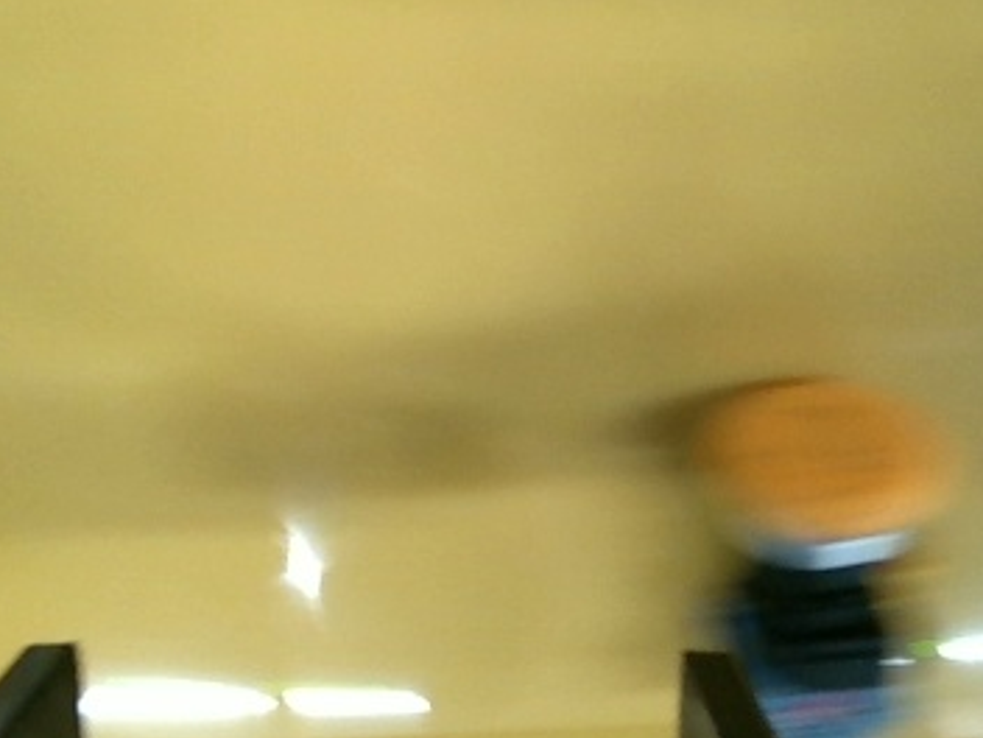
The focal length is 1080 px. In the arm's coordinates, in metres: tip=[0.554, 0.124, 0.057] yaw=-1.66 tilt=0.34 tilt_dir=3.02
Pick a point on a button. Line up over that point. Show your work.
Button: at (819, 552)
Spot straight below the gripper: (410, 451)
Gap right in the image ≈ 0.074 m
Gap up in the image ≈ -0.001 m
Image right, in the arm's axes = (cos(yaw), sin(yaw)) = (cos(-1.66), sin(-1.66)) = (-0.089, -0.996)
Image up, in the arm's axes = (-sin(yaw), cos(yaw)) = (0.996, -0.089)
Move = gap right × image right + gap up × image up = 0.074 × (-0.089, -0.996) + (-0.001) × (0.996, -0.089) = (-0.008, -0.074) m
New position = tip + move = (0.554, 0.124) + (-0.008, -0.074) = (0.546, 0.050) m
Distance to move = √((-0.008)² + (-0.074)²) = 0.074 m
Lined up already (within 0.02 m)? 0.074 ≥ 0.02, so no
